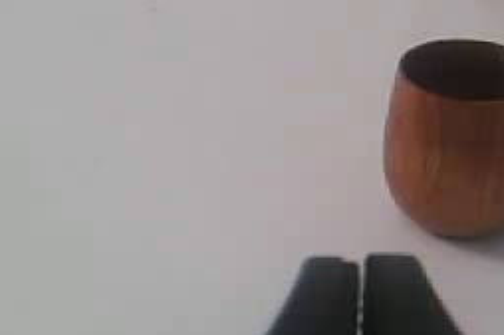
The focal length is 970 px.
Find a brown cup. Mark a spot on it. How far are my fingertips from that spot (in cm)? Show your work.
Where the fingertips would meet: pixel (357, 309), depth: about 12.0 cm
Brown cup: pixel (463, 143), depth: about 42.5 cm
Ahead = object depth - fingertip depth = 42.5 - 12.0 = 30.5 cm
Right of the fingertips: about 5.0 cm
Down from the fingertips: about 0.9 cm
Distance = sqrt(ahead^2 + right^2 + down^2) = sqrt(30.5^2 + 5.0^2 + 0.9^2) = 30.9 cm
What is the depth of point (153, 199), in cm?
48.3
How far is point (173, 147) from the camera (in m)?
0.528
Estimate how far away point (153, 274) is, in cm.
43.2
